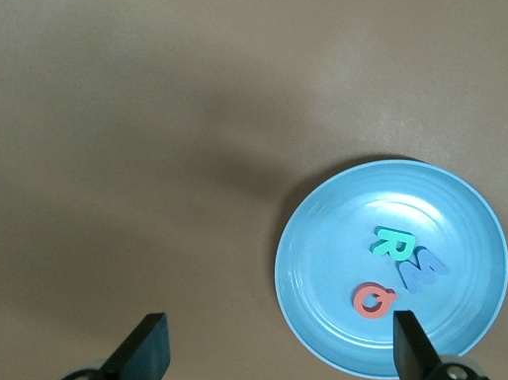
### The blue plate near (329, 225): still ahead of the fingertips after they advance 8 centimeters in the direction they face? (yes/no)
yes

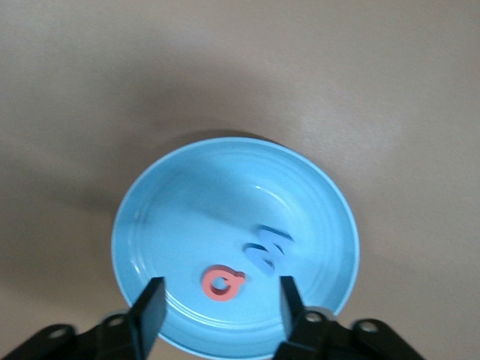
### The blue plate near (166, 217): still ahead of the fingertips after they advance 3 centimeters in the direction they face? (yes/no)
yes

